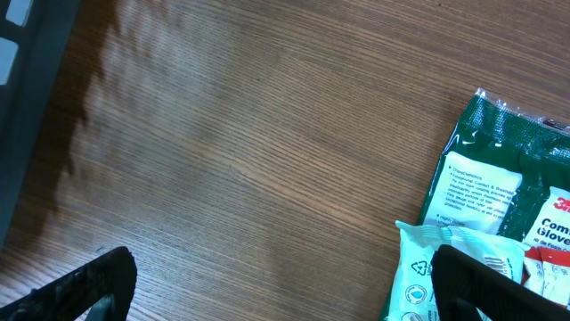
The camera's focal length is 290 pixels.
Say whether the package near (497,251) is left of the gripper. Answer in JSON. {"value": false}
How far in front of the end effector tip, along its axis, is the green packet near (497,194), in m? Answer in JSON. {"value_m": 0.099}
Still short of the package near (497,251) after the jaws advance 0.09 meters straight ahead? Answer in JSON. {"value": false}
How far do I shift left or right to line up with the green packet near (497,194), in m? Answer in JSON. Positive means right. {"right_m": 0.148}
